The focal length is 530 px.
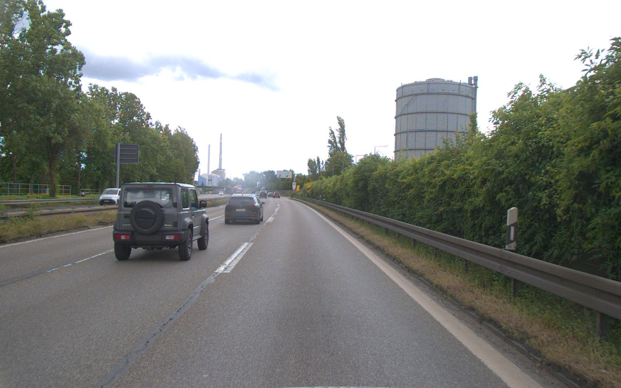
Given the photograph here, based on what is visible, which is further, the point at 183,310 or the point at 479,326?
the point at 183,310

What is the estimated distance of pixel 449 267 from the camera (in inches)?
380

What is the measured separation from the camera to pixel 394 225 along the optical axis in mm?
15718

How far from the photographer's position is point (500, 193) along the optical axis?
29.3 feet

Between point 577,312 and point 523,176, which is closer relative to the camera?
point 577,312

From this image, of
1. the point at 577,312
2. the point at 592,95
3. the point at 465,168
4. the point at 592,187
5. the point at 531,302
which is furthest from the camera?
the point at 465,168

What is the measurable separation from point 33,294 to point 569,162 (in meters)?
7.67

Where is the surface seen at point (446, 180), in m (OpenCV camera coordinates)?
(3.01, -0.29, 11.69)

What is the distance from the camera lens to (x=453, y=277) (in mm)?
8825

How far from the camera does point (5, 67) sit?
3743 centimetres

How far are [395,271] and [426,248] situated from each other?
1760 millimetres

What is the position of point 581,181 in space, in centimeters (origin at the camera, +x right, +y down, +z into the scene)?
(302, -14, 588)

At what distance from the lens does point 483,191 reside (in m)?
9.09

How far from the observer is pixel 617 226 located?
5.69 metres

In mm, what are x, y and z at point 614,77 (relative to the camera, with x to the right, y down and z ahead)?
(3128, -1141, 5411)

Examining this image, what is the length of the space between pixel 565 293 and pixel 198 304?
15.3 feet

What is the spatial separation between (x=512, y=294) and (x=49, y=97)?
130 feet

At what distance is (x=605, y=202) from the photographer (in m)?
5.81

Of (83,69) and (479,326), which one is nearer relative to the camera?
(479,326)

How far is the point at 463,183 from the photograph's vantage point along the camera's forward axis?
11.0m

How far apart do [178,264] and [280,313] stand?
476 centimetres

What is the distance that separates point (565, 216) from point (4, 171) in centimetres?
7742

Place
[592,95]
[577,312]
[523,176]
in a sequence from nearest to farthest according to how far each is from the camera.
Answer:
1. [577,312]
2. [592,95]
3. [523,176]
